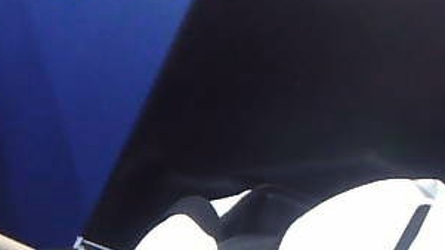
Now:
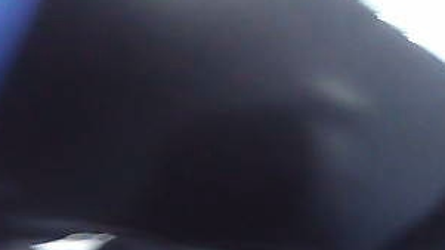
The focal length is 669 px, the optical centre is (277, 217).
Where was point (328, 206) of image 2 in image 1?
out of view
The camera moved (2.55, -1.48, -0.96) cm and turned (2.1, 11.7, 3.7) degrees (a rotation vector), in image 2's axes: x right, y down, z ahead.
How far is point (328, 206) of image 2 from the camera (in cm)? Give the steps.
Same point in image 1: out of view, so can't triangulate
Estimated depth ≈ 59.1 cm
